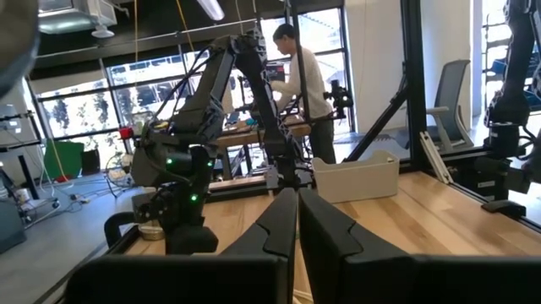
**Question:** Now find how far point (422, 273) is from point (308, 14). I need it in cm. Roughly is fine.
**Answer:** 439

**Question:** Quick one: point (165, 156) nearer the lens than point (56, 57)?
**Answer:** yep

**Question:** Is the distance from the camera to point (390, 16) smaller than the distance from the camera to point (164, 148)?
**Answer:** nope

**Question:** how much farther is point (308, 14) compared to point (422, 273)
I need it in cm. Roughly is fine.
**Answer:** 387

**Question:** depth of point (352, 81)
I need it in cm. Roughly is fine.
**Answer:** 375

